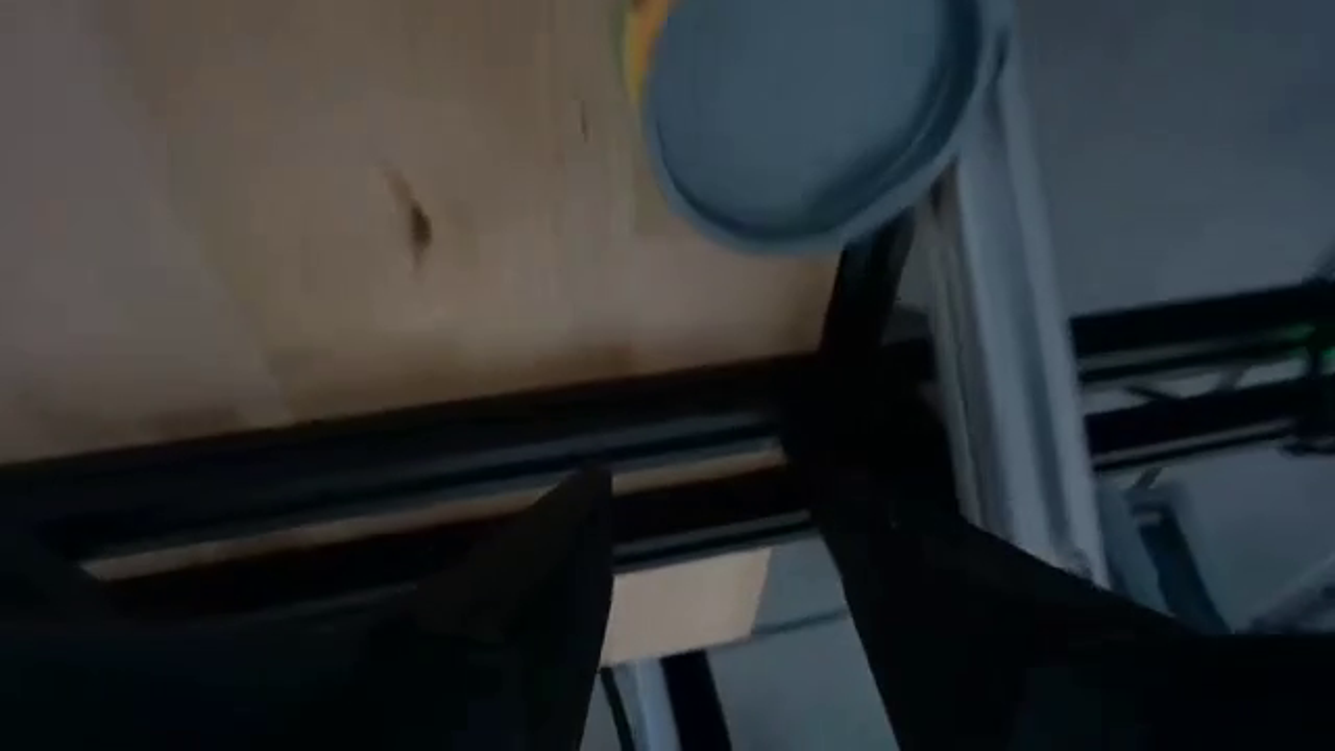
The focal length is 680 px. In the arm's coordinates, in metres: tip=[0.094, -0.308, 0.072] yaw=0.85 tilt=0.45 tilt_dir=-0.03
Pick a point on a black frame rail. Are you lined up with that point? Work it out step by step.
Black frame rail: at (376, 470)
Going straight down, the gripper lands at: (604, 230)
Error right in the picture ≈ -0.074 m
Error up in the picture ≈ -0.061 m
Picture right, in the arm's axes = (cos(yaw), sin(yaw)) = (cos(0.85), sin(0.85)) = (0.660, 0.751)
Picture up, in the arm's axes = (-sin(yaw), cos(yaw)) = (-0.751, 0.660)
Move = error right * picture right + error up * picture up = -0.074 * (0.660, 0.751) + (-0.061) * (-0.751, 0.660) = (-0.003, -0.096) m
Target = tip + move = (0.094, -0.308) + (-0.003, -0.096) = (0.091, -0.404) m
Distance to move = sqrt((-0.003)^2 + (-0.096)^2) = 0.096 m
Lined up (within 0.02 m)? 0.096 >= 0.02, so no
